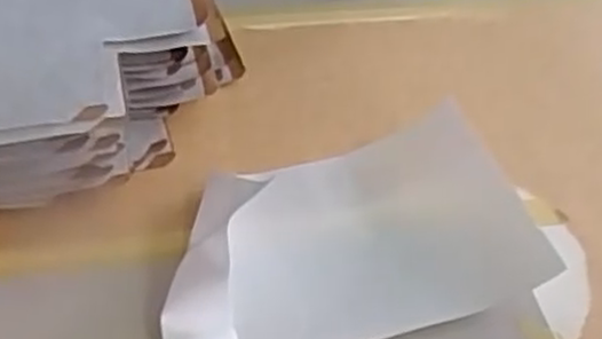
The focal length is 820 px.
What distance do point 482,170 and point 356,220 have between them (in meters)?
0.071

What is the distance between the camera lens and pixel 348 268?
0.394m

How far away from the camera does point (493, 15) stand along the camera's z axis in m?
0.539

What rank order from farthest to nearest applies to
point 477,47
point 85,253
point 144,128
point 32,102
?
point 477,47 > point 144,128 > point 85,253 > point 32,102

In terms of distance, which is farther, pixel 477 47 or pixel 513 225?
pixel 477 47

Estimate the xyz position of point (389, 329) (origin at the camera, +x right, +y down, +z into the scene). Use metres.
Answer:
(0.040, 0.072, 0.374)

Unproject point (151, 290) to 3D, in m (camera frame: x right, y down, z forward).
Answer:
(-0.068, 0.055, 0.374)

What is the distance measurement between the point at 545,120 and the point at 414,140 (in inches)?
3.46

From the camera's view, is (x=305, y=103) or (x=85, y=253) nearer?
(x=85, y=253)

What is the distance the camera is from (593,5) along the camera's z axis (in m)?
0.560

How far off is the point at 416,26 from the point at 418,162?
13.0 centimetres

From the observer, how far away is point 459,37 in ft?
1.716

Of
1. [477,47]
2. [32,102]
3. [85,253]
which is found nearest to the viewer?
[32,102]

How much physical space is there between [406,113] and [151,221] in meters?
0.158

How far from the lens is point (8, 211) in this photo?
0.395 meters

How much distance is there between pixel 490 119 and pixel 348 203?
0.107 meters

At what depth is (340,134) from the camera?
458 mm

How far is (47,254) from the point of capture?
15.09 inches

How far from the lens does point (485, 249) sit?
1.317 ft

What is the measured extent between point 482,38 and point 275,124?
15.8 centimetres

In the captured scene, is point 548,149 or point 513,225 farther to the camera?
point 548,149

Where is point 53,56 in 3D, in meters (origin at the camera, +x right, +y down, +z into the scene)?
(-0.114, -0.052, 0.374)

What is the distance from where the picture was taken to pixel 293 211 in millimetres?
418
